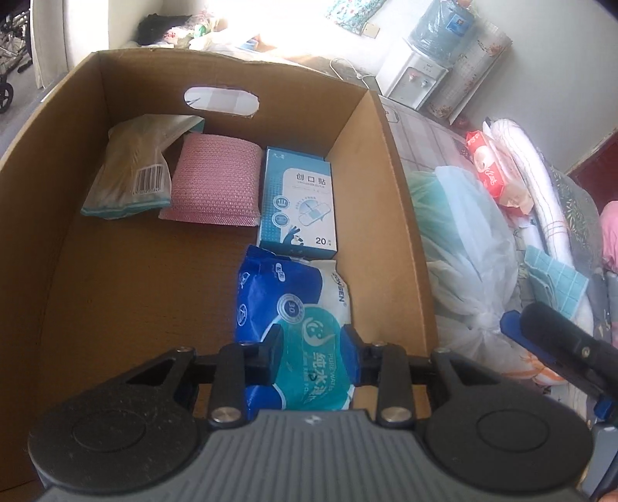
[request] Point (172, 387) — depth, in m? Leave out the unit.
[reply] 0.068
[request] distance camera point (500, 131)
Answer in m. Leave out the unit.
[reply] 0.514
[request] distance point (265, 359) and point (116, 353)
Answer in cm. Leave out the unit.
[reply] 15.8
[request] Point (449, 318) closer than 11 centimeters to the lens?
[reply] no
